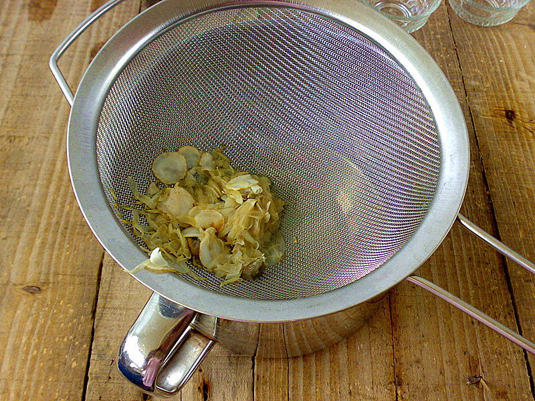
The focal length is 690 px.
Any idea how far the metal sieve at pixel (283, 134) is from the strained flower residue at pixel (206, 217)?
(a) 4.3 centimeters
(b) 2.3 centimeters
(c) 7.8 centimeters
c
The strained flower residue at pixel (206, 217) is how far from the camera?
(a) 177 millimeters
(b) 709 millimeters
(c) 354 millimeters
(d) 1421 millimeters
c
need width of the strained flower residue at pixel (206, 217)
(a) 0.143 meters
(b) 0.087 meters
b
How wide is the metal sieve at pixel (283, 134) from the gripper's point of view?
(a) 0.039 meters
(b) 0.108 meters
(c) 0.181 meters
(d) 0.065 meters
c
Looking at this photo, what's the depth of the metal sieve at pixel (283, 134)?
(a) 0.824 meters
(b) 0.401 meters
b
